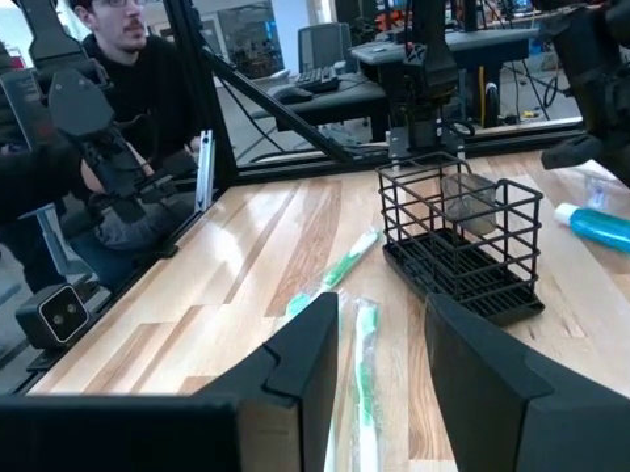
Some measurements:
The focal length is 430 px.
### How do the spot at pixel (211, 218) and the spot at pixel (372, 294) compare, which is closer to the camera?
spot at pixel (372, 294)

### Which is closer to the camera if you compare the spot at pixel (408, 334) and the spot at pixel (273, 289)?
spot at pixel (408, 334)

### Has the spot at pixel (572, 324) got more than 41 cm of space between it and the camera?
No

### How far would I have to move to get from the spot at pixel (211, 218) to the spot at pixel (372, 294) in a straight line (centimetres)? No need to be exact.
35

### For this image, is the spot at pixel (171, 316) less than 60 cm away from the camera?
Yes

